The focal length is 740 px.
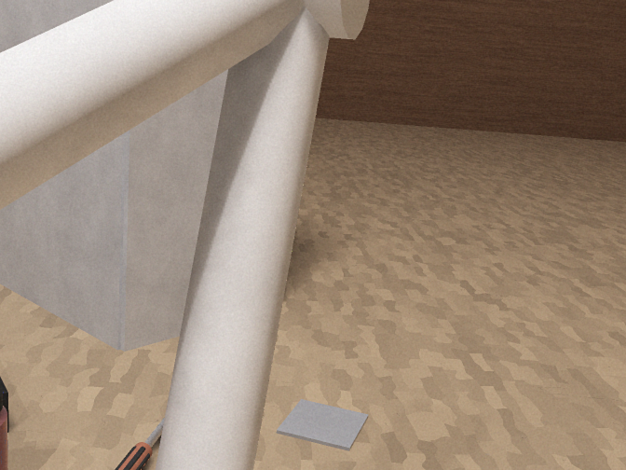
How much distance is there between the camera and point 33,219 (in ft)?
3.056

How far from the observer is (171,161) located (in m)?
0.825

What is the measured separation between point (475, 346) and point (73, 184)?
20.84 inches

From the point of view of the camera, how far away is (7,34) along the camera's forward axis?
916 mm

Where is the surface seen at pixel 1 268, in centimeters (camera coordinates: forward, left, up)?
(100.8, 42.4, -4.5)

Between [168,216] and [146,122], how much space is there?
11.1cm

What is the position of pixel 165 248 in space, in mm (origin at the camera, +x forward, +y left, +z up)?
(845, 168, -15)

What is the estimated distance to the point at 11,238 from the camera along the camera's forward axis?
97.7 cm

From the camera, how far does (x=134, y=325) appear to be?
32.96 inches

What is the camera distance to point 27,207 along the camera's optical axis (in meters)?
0.937

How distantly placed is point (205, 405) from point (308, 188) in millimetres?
1640

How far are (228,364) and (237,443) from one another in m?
0.032

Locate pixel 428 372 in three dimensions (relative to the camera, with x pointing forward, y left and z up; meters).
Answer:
(0.851, -0.132, -0.157)

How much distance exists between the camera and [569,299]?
1170 millimetres

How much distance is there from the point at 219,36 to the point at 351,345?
2.242 feet

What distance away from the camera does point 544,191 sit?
219.6 centimetres

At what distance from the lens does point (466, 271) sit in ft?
4.190
